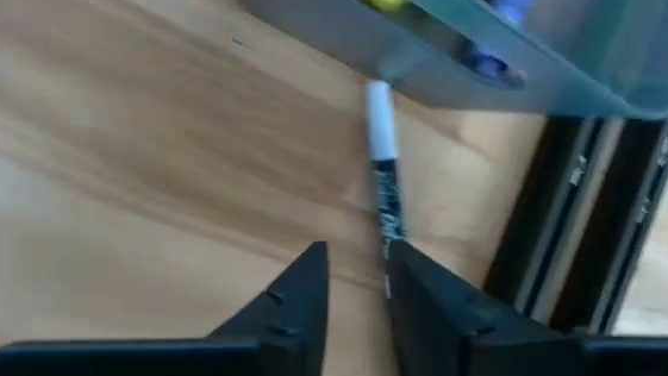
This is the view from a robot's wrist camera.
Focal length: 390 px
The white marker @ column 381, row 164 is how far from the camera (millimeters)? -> 163 mm.
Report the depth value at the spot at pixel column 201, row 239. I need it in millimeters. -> 141 mm.
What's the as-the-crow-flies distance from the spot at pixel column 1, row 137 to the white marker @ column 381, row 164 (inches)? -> 5.2 in.
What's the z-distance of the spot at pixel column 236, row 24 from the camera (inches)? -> 5.5 in.
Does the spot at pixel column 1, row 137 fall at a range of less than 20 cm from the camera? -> Yes.
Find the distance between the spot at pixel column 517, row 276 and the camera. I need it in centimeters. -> 18.9 cm.
